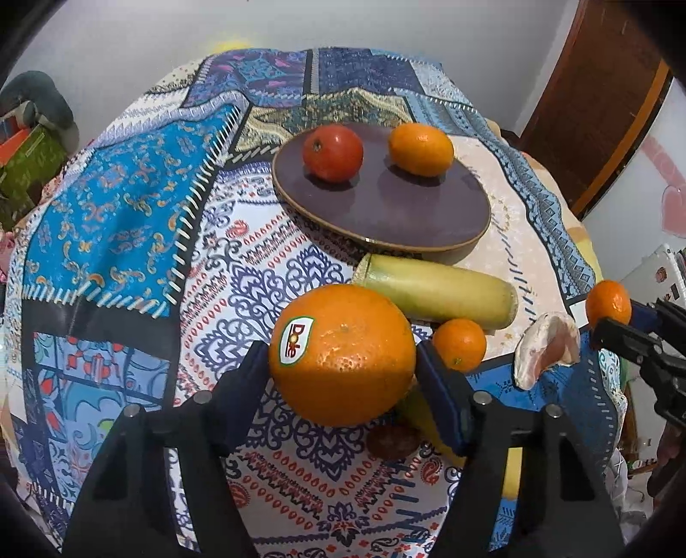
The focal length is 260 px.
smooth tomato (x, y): (332,153)
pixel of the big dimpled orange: (341,355)
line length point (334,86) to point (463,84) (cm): 146.6
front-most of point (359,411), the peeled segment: point (359,411)
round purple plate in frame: yes
